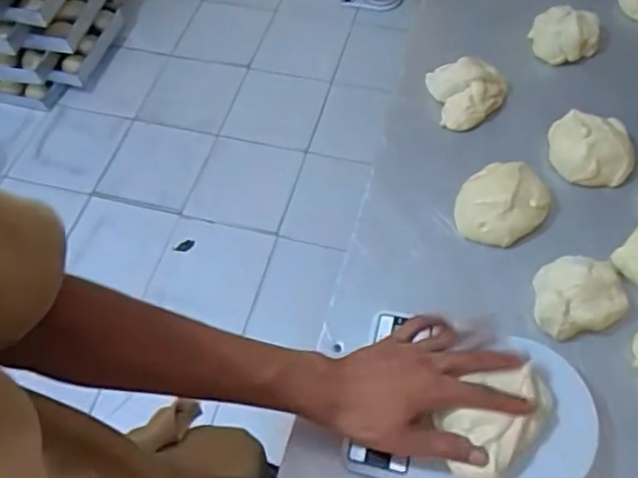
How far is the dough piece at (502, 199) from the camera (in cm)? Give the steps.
Edge pixels: (454, 204), (550, 204)
Real size ~ 10.8 cm
Size in the image = 550 - 454 = 96 px
Focal length ~ 590 px
Distance = focal length * real size / size in the image = 590 * 10.8 / 96 = 66.4 cm
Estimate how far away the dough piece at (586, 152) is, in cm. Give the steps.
Edge pixels: (548, 149), (634, 149)
Real size ~ 10.3 cm
Size in the image = 634 - 548 = 86 px
Distance = focal length * real size / size in the image = 590 * 10.3 / 86 = 70.7 cm
